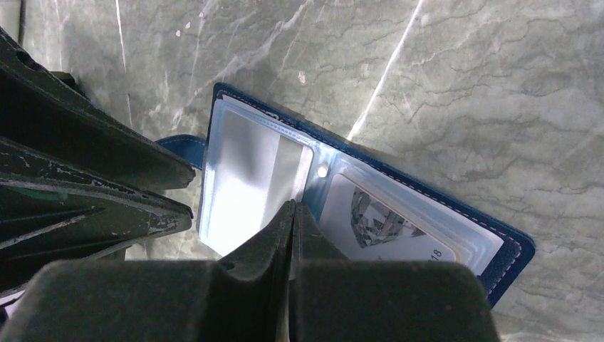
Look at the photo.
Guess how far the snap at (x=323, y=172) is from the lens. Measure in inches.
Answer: Depth: 5.4 inches.
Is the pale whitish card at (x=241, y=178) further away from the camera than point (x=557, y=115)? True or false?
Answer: true
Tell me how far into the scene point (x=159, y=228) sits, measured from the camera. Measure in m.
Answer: It's about 0.137 meters away.
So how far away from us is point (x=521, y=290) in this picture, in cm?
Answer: Point (x=521, y=290) sits about 10.6 centimeters away.
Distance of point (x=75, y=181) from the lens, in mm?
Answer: Close to 108 millimeters.
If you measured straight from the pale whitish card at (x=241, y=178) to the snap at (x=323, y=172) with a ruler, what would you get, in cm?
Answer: That's roughly 5.1 centimeters.
